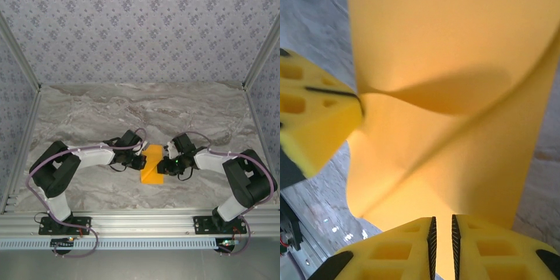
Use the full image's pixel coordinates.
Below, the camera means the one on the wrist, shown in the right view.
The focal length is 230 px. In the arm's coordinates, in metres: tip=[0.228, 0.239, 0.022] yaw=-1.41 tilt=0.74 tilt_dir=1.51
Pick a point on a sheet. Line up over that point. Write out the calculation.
Sheet: at (458, 58)
Spot straight below the gripper: (457, 216)
Offset right in the picture ≈ 0.000 m
Offset up in the picture ≈ 0.065 m
Picture right, in the arm's axes = (cos(yaw), sin(yaw)) = (cos(-1.41), sin(-1.41)) = (0.160, -0.987)
Picture up, in the arm's axes = (-sin(yaw), cos(yaw)) = (0.987, 0.160)
Move = offset right × picture right + offset up × picture up = 0.000 × (0.160, -0.987) + 0.065 × (0.987, 0.160) = (0.064, 0.010) m
Goal = tip + move = (0.228, 0.239) + (0.064, 0.010) = (0.292, 0.249) m
Length of the move = √(0.064² + 0.010²) = 0.065 m
Lined up before the move (within 0.02 m)? 0.065 ≥ 0.02, so no
